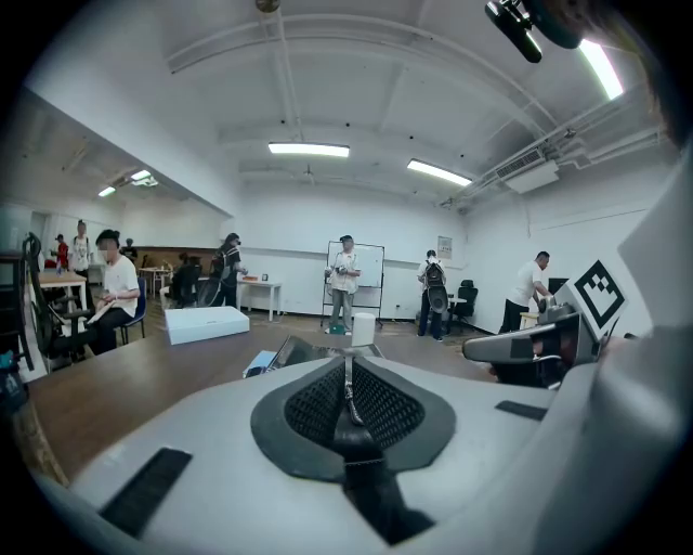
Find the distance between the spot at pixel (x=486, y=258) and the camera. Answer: 3.13 m
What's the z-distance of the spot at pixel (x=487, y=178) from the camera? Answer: 2.43 m
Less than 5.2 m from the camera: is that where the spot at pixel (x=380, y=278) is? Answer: yep
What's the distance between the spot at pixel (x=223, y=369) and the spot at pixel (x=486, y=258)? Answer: 4.59 m
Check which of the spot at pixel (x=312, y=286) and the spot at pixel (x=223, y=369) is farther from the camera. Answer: the spot at pixel (x=312, y=286)
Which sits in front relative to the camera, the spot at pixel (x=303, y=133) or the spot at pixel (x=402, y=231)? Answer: the spot at pixel (x=303, y=133)
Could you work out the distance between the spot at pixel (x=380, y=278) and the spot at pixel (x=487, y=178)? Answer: 3.18 m
